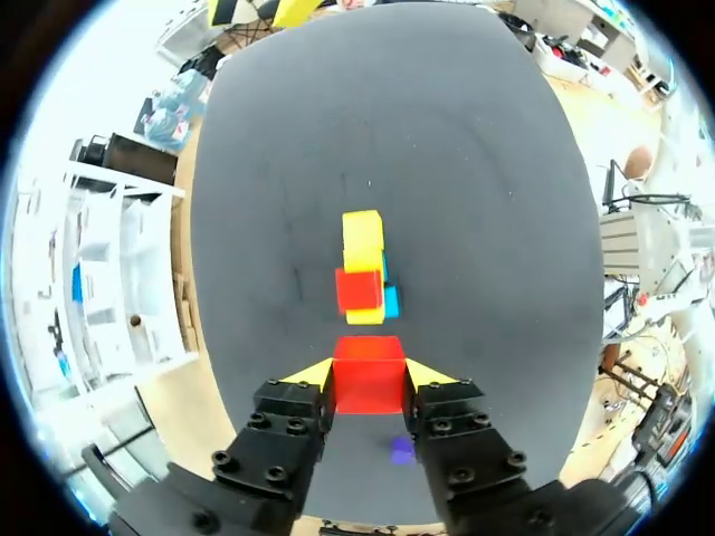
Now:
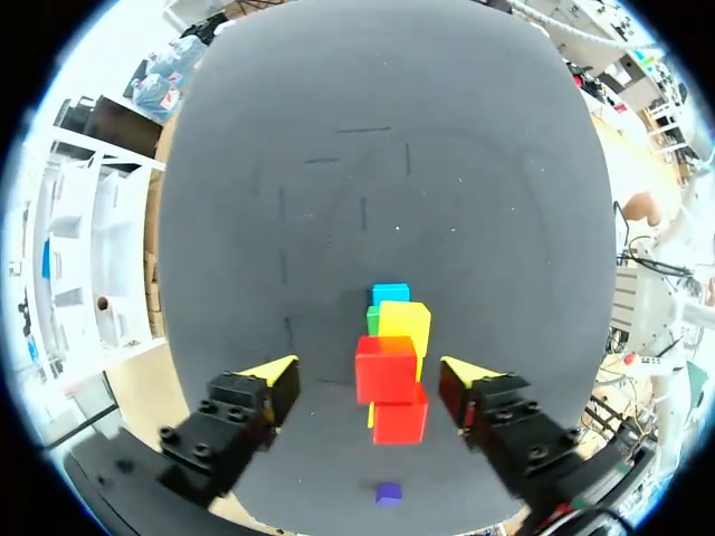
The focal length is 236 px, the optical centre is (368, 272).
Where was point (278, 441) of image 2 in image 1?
hidden
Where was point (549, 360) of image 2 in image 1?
[537, 287]
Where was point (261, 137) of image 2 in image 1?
[266, 141]
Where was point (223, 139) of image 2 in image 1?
[238, 147]
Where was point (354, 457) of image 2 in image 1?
hidden
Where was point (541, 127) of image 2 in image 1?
[484, 89]
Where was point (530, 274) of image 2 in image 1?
[492, 204]
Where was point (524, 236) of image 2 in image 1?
[479, 174]
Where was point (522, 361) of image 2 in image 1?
[506, 287]
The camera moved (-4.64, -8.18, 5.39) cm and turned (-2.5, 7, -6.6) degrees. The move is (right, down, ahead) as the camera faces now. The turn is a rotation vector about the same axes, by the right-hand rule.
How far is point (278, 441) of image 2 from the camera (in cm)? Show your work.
Match in image 1: hidden, so can't triangulate
Depth: about 24.7 cm
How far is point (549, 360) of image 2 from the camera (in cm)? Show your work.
Match in image 1: (537, 287)
Lens distortion: too large to triangulate
Depth: about 22.1 cm
